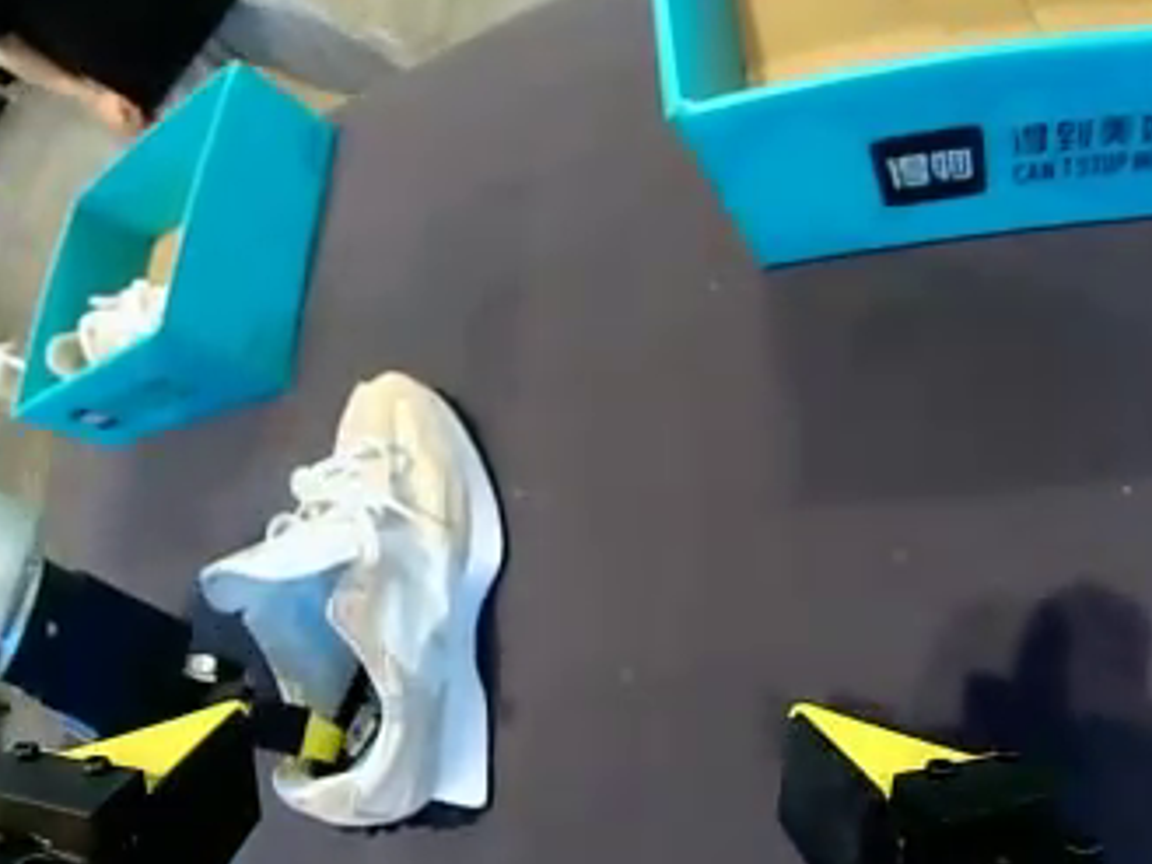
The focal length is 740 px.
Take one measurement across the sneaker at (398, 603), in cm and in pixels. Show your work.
True span ≈ 14.9 cm
Edge pixels: (266, 653), (500, 566)
Apparent span = √((500 − 266)² + (653 − 566)²) = 250 px
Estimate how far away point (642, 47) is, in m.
0.503
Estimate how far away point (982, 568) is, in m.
0.300
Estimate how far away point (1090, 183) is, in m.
0.269
